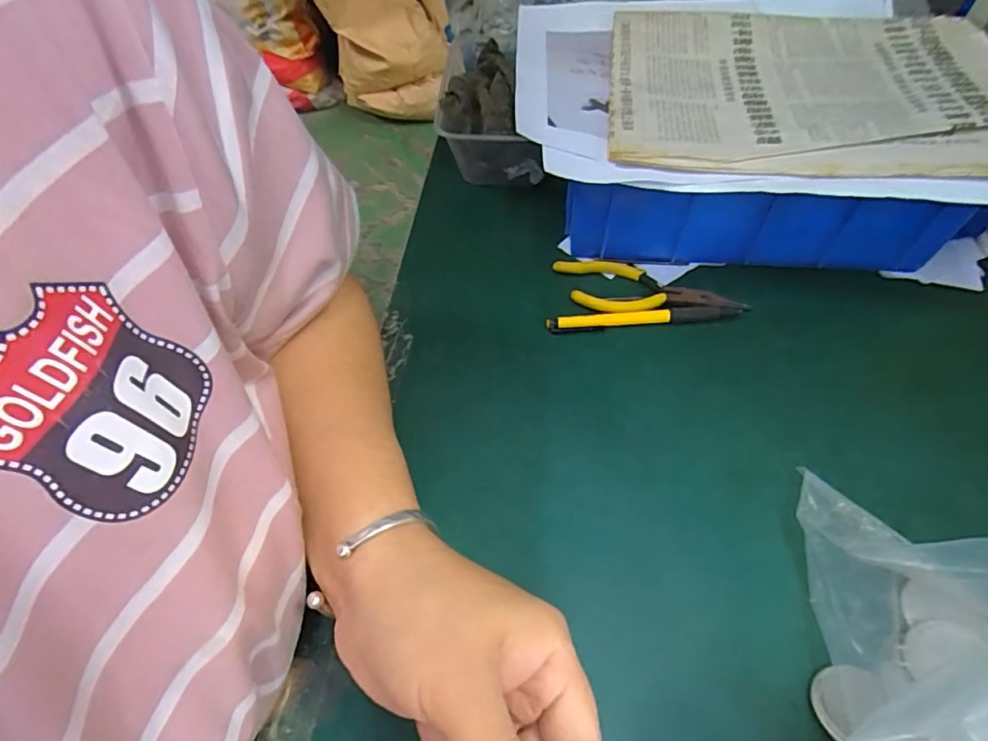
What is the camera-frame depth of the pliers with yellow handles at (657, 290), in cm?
40.7
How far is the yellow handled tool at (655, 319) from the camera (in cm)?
39.4
